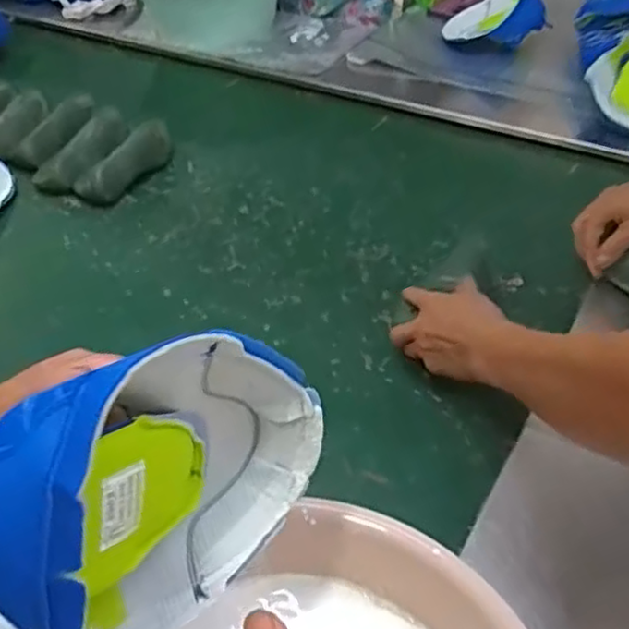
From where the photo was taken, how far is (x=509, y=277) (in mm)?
838

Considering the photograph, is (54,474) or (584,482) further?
(584,482)

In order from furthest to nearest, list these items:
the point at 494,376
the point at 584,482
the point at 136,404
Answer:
the point at 584,482 → the point at 494,376 → the point at 136,404

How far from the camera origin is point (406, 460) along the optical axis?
658 mm

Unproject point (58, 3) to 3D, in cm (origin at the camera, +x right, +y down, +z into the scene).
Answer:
(-58.1, -70.7, 152.3)

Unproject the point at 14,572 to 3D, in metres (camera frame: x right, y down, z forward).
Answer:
(-0.114, 0.098, 0.255)

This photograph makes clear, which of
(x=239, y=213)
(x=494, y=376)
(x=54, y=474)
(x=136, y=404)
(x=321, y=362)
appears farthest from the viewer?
(x=239, y=213)

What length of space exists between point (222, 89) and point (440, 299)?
81.3 cm

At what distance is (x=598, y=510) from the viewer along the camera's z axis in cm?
59.2

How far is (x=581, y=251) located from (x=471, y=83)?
1.850ft

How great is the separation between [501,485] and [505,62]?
869 mm

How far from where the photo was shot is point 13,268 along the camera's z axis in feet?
3.155

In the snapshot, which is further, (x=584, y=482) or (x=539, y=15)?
(x=539, y=15)

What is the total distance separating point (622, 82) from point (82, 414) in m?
1.041

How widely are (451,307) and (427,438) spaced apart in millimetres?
132

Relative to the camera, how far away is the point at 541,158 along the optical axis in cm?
105.0

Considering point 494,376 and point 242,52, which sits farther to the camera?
point 242,52

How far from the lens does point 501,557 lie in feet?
1.803

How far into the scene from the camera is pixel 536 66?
1.187 metres

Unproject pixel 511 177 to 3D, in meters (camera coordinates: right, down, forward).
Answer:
(0.290, -0.202, 1.014)

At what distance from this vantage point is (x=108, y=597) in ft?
1.031

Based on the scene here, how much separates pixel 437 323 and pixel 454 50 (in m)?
0.783

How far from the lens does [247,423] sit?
1.165 feet
